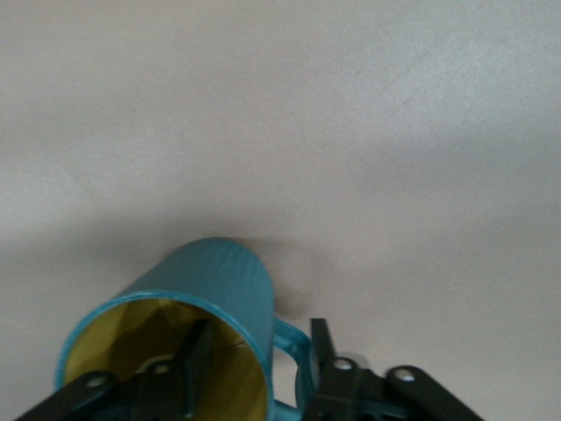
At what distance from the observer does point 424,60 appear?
7.56 inches

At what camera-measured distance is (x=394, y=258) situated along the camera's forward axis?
0.21 m

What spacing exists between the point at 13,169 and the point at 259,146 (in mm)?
150

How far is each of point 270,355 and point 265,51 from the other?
0.16 metres

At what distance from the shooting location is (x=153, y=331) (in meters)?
0.18

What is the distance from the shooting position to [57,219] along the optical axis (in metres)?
0.21

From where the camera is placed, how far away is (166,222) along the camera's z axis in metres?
0.21

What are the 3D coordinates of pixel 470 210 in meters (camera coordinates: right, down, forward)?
(0.114, -0.001, 0.206)

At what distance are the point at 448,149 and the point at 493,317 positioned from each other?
0.370 ft

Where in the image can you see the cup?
(188, 307)

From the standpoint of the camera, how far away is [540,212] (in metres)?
0.20

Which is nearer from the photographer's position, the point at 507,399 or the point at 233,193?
the point at 233,193

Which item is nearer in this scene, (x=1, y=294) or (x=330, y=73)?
(x=330, y=73)

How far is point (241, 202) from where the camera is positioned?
0.670ft

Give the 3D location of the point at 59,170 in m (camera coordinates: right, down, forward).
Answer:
(-0.135, -0.025, 0.203)

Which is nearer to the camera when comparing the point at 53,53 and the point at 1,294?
the point at 53,53

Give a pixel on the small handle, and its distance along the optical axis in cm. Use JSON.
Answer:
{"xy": [294, 342], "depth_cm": 17.7}

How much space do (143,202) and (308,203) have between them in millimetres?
100

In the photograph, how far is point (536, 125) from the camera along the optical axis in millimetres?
197
